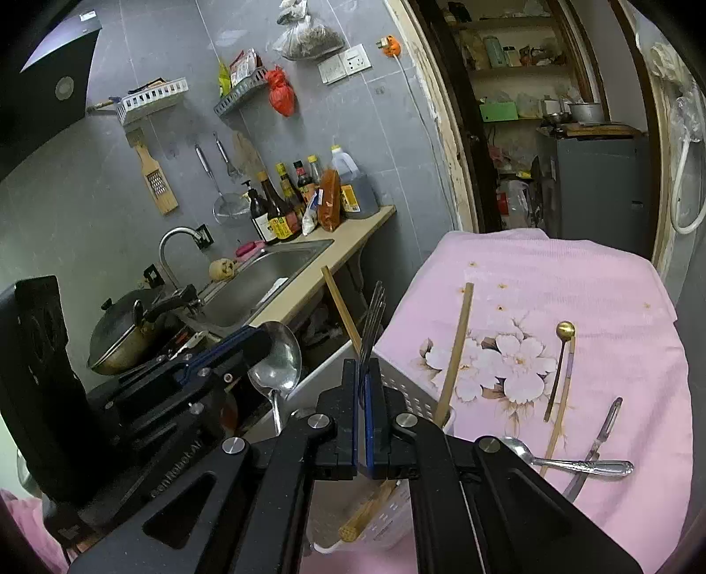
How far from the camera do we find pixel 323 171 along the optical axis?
89.6cm

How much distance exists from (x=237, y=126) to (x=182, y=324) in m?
0.837

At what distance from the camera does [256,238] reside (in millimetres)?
1032

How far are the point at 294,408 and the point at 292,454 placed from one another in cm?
9.8

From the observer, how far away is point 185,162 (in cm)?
74.6

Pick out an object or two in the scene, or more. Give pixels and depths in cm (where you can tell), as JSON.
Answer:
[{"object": "pink cloth", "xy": [574, 287], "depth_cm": 32.2}, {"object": "large steel spoon", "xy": [276, 360], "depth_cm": 16.2}, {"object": "gold spoon", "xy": [559, 367], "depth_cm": 25.1}, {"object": "peeler", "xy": [598, 446]}, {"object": "chopstick", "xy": [560, 411], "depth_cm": 21.2}, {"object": "wok", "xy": [128, 331], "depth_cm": 41.1}]

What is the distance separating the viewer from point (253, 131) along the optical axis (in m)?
0.908

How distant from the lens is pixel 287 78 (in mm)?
689

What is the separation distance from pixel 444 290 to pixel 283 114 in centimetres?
78.4

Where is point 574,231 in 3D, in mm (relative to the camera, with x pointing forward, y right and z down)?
(822, 909, -274)

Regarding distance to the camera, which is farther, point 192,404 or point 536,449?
point 536,449

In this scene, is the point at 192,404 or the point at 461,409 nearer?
the point at 192,404

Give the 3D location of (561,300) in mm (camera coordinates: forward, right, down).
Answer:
(318, 308, 4)

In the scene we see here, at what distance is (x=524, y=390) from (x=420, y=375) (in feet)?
0.443

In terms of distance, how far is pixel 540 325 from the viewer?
1.014 ft

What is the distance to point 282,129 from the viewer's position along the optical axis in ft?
2.792

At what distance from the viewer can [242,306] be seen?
0.889 meters
